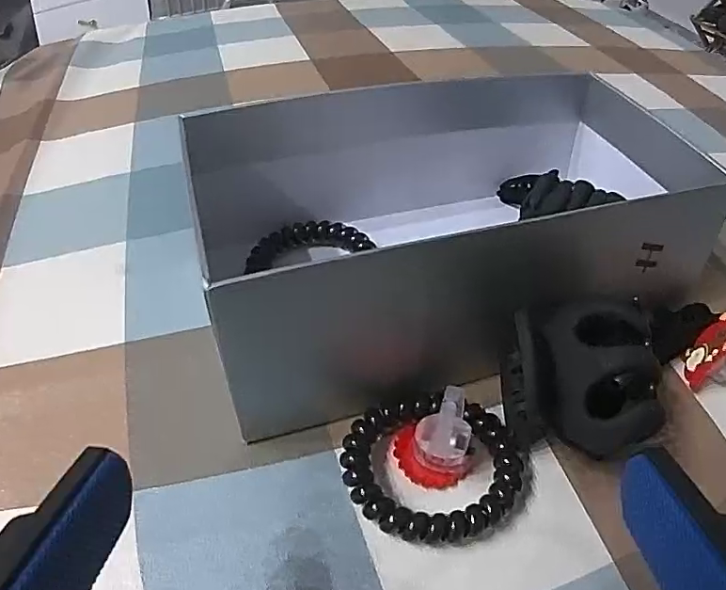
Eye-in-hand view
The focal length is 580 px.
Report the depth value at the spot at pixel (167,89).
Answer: Looks like 37.0 centimetres.
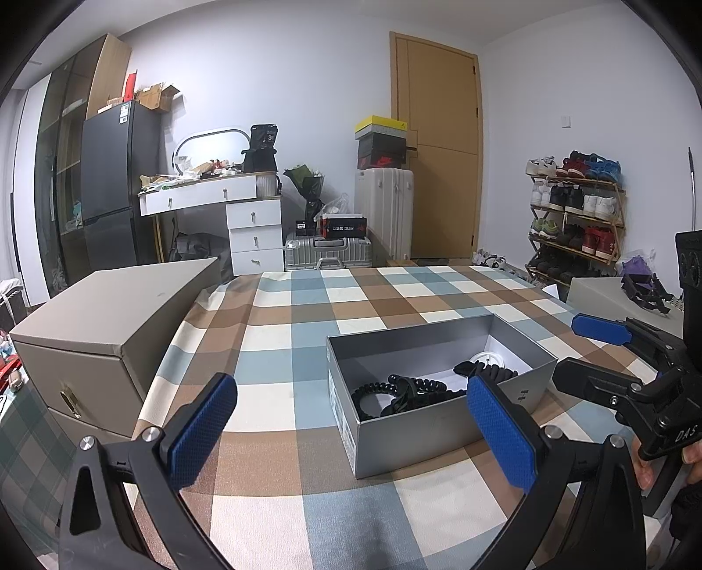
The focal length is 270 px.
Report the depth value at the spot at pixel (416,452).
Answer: Looks like 16.3 centimetres.
